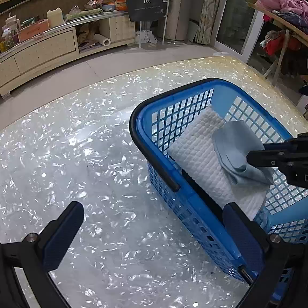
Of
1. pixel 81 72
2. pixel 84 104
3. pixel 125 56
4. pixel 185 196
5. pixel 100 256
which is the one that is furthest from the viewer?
pixel 125 56

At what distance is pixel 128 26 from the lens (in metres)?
1.23

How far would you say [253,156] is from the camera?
144 mm

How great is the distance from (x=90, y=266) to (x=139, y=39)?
181.3 centimetres

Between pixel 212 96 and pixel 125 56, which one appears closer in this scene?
pixel 212 96

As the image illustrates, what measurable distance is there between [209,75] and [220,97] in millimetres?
297

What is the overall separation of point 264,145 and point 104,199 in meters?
0.23

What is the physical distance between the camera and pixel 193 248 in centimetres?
20.9

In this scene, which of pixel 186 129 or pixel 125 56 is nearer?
pixel 186 129

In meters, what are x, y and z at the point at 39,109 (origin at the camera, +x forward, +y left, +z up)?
(0.328, 0.287, 0.113)

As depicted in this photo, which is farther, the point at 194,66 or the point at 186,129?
the point at 194,66

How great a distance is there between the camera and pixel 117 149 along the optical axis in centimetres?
28.8

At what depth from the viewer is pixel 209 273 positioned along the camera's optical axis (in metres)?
0.19

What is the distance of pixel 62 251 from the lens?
6.7cm

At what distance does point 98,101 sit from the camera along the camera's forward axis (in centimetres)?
35.1

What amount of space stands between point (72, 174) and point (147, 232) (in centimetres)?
15.5

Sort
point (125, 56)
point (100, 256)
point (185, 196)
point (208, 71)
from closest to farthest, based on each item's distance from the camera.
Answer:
1. point (185, 196)
2. point (100, 256)
3. point (208, 71)
4. point (125, 56)

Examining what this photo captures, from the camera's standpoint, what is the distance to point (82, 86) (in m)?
1.04

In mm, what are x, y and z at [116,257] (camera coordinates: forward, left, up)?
(196, 53, -147)

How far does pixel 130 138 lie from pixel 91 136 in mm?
75

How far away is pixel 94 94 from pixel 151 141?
294mm

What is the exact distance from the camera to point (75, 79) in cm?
108.6

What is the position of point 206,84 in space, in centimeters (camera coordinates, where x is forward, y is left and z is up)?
(19.6, -6.9, 9.2)
